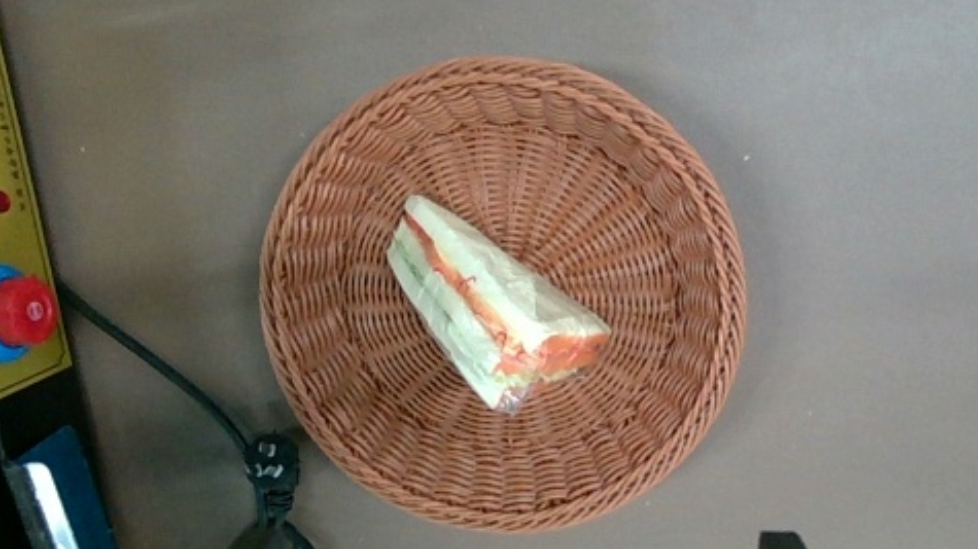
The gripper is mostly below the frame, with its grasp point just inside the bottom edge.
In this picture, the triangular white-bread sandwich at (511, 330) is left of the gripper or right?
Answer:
Left
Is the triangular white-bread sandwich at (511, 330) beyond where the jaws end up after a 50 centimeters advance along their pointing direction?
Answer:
No
